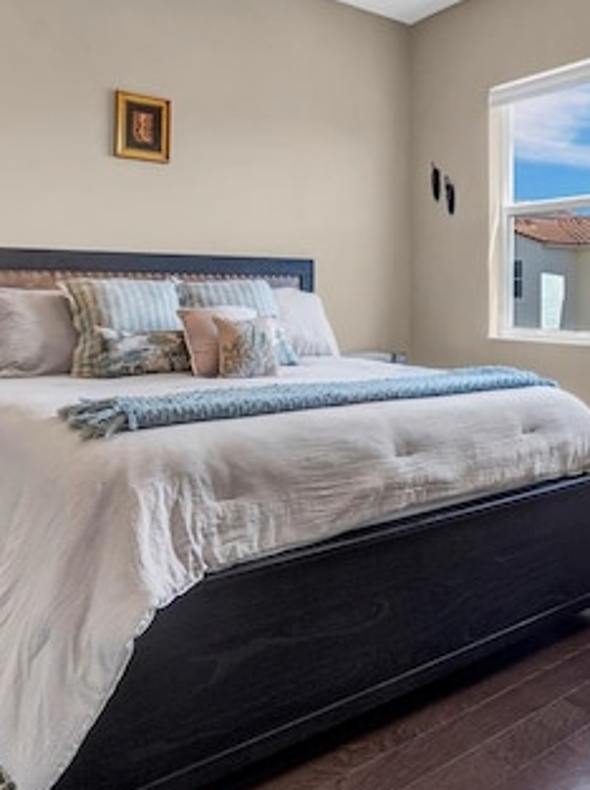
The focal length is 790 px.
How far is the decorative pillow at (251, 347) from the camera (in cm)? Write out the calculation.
Edges: (217, 348), (277, 348)
Real size ≈ 22.4 cm
Apparent size = 277 − 217 = 60 px
Depth = focal length × real size ÷ apparent size = 790 × 22.4 ÷ 60 = 294.9 cm
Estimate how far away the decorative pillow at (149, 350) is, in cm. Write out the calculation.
Edges: (100, 353), (187, 349)
Real size ≈ 32.7 cm
Apparent size = √((187 − 100)² + (353 − 349)²) = 87 px
Depth = focal length × real size ÷ apparent size = 790 × 32.7 ÷ 87 = 296.9 cm
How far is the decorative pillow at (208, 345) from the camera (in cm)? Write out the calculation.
Edges: (178, 315), (256, 315)
Real size ≈ 29.7 cm
Apparent size = 256 − 178 = 78 px
Depth = focal length × real size ÷ apparent size = 790 × 29.7 ÷ 78 = 300.8 cm
